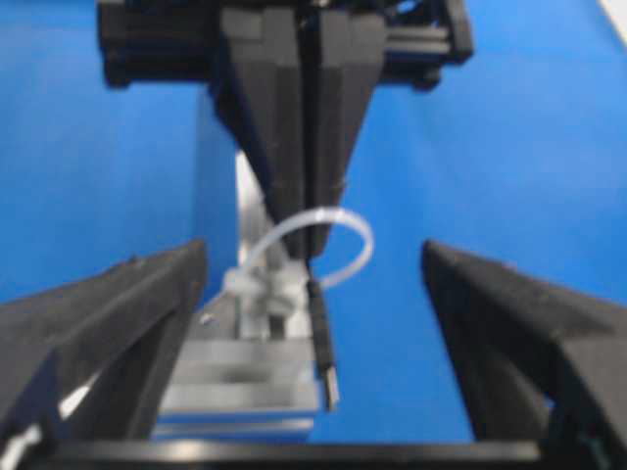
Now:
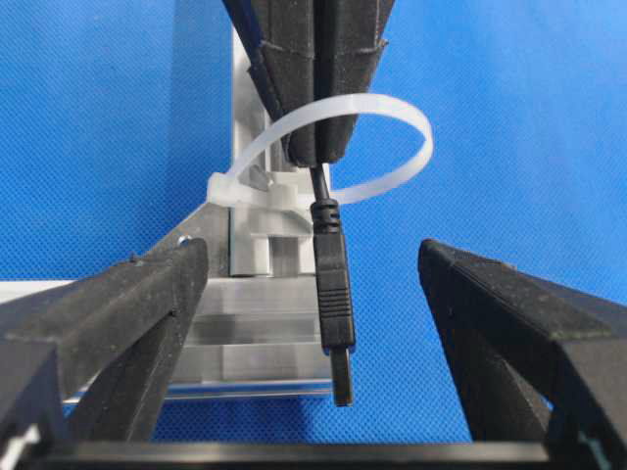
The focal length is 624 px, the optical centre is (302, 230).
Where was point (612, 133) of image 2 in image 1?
[517, 253]
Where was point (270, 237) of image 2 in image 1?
[270, 316]
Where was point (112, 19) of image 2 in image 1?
[150, 174]
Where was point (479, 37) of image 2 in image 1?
[417, 188]
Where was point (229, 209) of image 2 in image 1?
[239, 298]
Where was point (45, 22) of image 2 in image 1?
[102, 176]
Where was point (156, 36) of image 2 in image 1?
[182, 186]
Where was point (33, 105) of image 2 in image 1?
[93, 232]
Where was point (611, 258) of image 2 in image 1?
hidden
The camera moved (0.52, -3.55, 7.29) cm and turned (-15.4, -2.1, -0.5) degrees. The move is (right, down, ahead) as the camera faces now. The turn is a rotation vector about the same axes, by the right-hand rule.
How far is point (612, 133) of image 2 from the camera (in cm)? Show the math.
Same point in image 1: (517, 253)
Lens distortion: small
Without the rotation = (517, 253) rotated by (15.4, 2.1, 0.5) degrees = (550, 84)
Parallax in x = 550 - 612 = -62 px
Pixels from centre = 550 - 302 = 248 px
Depth = (focal length × move right - pixels from centre × move ahead) / parallax = (624 × 0.52 - 248 × 7.29) / (-62) = (324.48 - 1807.92) / (-62) = -1483.44 / (-62) = 23.9 cm
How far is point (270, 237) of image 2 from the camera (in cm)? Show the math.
Same point in image 1: (270, 316)
Lens distortion: small
Without the rotation = (270, 316) rotated by (15.4, 2.1, 0.5) degrees = (293, 147)
Parallax in y = 147 - 237 = -90 px
Pixels from centre = 147 - 230 = -83 px
Depth = (focal length × move down - pixels from centre × move ahead) / parallax = (624 × (-3.55) - (-83) × 7.29) / (-90) = (-2215.2 - (-605.07)) / (-90) = -1610.13 / (-90) = 17.9 cm
